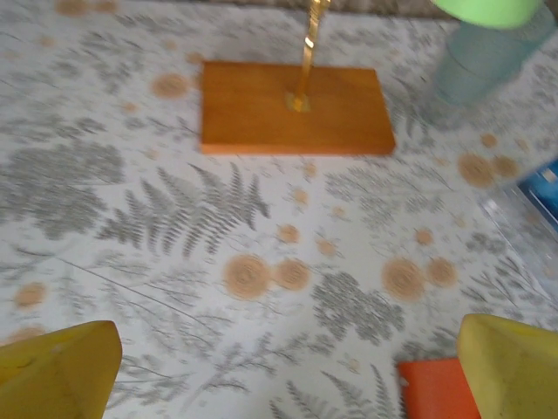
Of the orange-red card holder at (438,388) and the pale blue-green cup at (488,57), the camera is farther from the pale blue-green cup.
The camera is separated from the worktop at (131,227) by 31 centimeters.
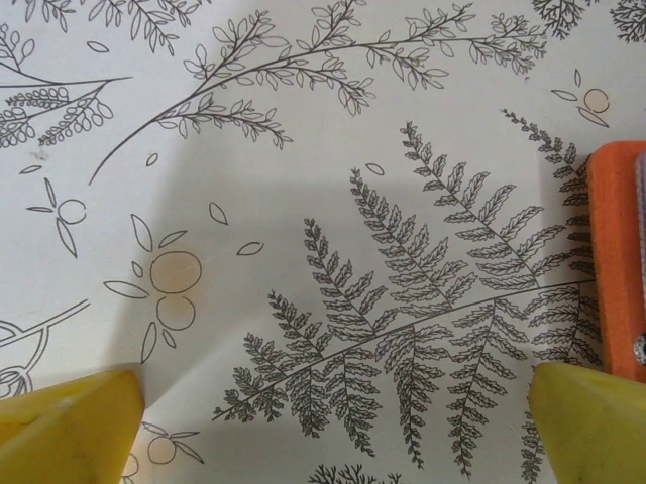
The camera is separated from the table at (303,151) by 10 centimeters.
